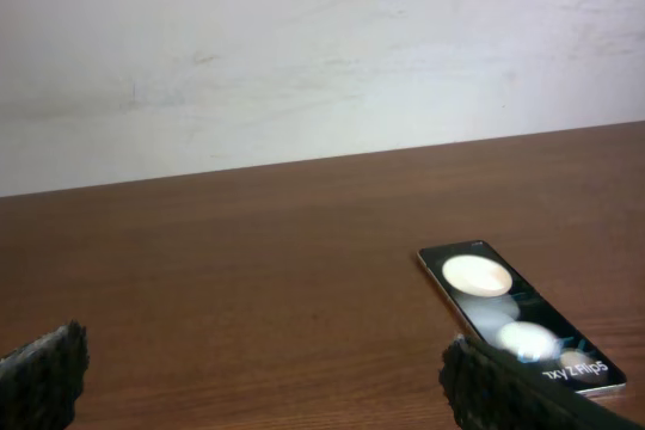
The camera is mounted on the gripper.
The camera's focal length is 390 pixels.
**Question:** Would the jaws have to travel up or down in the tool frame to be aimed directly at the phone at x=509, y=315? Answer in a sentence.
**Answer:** Move the gripper down.

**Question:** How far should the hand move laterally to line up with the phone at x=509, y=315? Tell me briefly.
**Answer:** From here, 0.186 m right.

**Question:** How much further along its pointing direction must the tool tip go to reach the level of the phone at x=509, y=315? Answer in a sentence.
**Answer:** It's 0.166 m.

